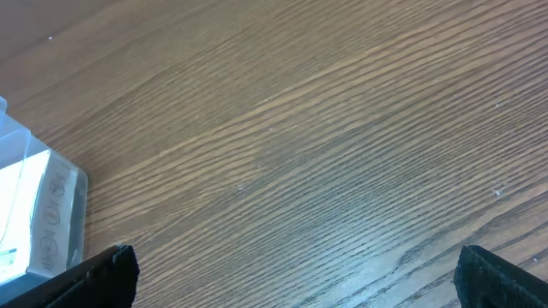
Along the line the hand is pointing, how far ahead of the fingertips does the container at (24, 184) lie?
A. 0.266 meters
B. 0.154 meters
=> B. 0.154 meters
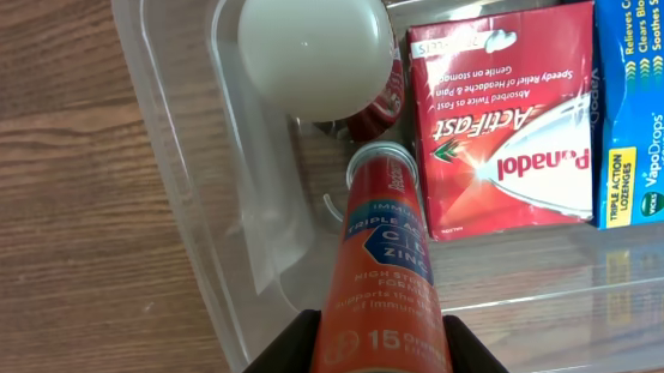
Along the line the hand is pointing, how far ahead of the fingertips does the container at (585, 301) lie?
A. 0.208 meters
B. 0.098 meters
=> B. 0.098 meters
